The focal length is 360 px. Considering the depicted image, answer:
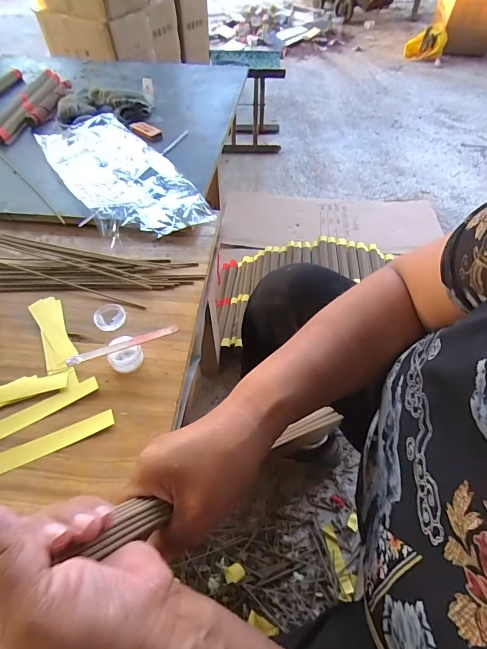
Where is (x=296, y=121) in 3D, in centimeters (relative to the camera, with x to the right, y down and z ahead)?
(25.0, -95.5, 170.0)

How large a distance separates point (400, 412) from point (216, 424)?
119 mm

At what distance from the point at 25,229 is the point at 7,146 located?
26.2cm

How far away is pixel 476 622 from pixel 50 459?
348 millimetres

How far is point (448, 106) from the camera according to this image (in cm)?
172.4

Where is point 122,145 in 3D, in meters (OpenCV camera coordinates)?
(-0.223, -0.329, 0.664)

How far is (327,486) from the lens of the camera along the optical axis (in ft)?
2.439

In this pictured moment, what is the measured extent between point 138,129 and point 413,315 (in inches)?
26.49

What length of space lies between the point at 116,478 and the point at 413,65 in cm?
251.2

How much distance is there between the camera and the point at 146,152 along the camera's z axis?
643 mm

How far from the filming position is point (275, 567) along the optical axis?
25.47 inches

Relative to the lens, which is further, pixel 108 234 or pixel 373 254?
pixel 373 254

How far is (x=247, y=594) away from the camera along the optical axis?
2.025 feet

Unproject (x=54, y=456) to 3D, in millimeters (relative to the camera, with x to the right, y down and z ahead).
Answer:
(-184, 129, 352)

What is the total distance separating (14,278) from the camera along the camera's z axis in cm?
49.6

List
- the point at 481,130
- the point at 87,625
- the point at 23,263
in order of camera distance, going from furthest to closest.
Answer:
the point at 481,130
the point at 23,263
the point at 87,625

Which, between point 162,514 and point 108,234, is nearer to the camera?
point 162,514

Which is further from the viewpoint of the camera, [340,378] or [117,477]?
[117,477]

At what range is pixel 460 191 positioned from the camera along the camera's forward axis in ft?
4.233

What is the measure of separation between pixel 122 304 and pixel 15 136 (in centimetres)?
51.4

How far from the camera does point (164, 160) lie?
24.82 inches

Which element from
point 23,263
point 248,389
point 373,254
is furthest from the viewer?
point 373,254

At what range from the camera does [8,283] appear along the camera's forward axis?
49.2 cm
